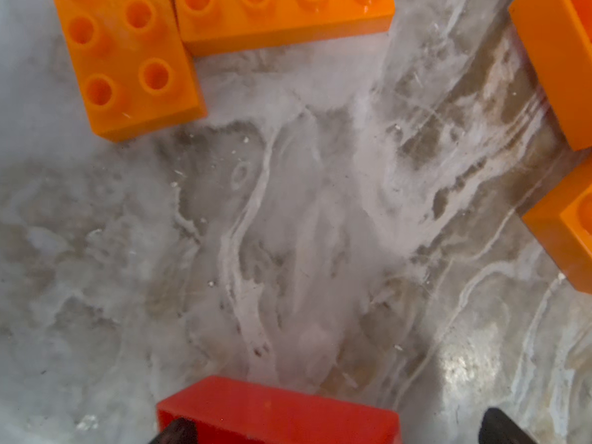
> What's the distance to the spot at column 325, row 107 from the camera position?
about 4.4in
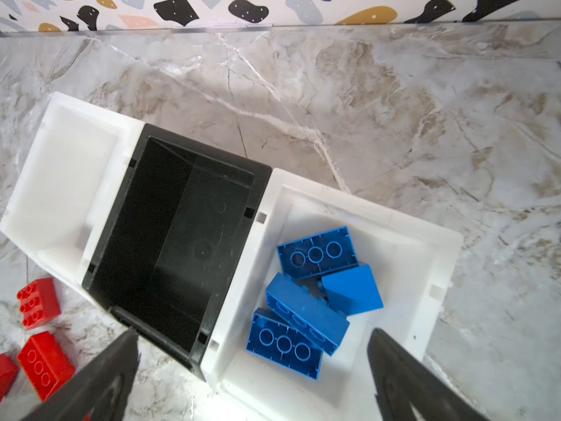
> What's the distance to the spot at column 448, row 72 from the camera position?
about 9.4in
